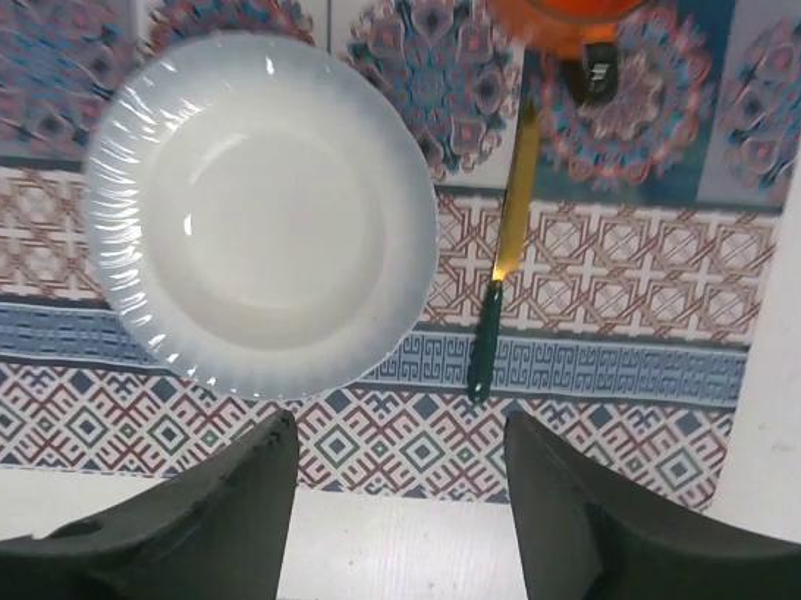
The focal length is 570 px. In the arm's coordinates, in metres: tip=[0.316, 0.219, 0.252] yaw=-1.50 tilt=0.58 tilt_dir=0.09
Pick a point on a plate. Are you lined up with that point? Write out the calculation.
Plate: at (261, 198)
Spot straight below the gripper: (411, 287)
Gap right in the picture ≈ -0.093 m
Gap up in the picture ≈ 0.050 m
Picture right, in the arm's axes = (cos(yaw), sin(yaw)) = (cos(-1.50), sin(-1.50)) = (0.071, -0.997)
Picture up, in the arm's axes = (-sin(yaw), cos(yaw)) = (0.997, 0.071)
Move = gap right × picture right + gap up × picture up = -0.093 × (0.071, -0.997) + 0.050 × (0.997, 0.071) = (0.043, 0.096) m
Goal = tip + move = (0.316, 0.219) + (0.043, 0.096) = (0.359, 0.315) m
Length of the move = √(0.043² + 0.096²) = 0.105 m
Lined up (within 0.02 m)? 0.105 ≥ 0.02, so no
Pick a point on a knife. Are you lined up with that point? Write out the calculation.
Knife: at (512, 235)
Spot straight below the gripper: (411, 287)
Gap right in the picture ≈ 0.063 m
Gap up in the picture ≈ 0.028 m
Picture right, in the arm's axes = (cos(yaw), sin(yaw)) = (cos(-1.50), sin(-1.50)) = (0.071, -0.997)
Picture up, in the arm's axes = (-sin(yaw), cos(yaw)) = (0.997, 0.071)
Move = gap right × picture right + gap up × picture up = 0.063 × (0.071, -0.997) + 0.028 × (0.997, 0.071) = (0.032, -0.061) m
Goal = tip + move = (0.316, 0.219) + (0.032, -0.061) = (0.348, 0.158) m
Length of the move = √(0.032² + (-0.061)²) = 0.069 m
Lined up (within 0.02 m)? 0.069 ≥ 0.02, so no
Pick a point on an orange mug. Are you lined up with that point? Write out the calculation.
Orange mug: at (577, 30)
Spot straight below the gripper: (411, 287)
Gap right in the picture ≈ 0.076 m
Gap up in the picture ≈ 0.129 m
Picture right, in the arm's axes = (cos(yaw), sin(yaw)) = (cos(-1.50), sin(-1.50)) = (0.071, -0.997)
Picture up, in the arm's axes = (-sin(yaw), cos(yaw)) = (0.997, 0.071)
Move = gap right × picture right + gap up × picture up = 0.076 × (0.071, -0.997) + 0.129 × (0.997, 0.071) = (0.134, -0.067) m
Goal = tip + move = (0.316, 0.219) + (0.134, -0.067) = (0.450, 0.152) m
Length of the move = √(0.134² + (-0.067)²) = 0.150 m
Lined up (within 0.02 m)? 0.150 ≥ 0.02, so no
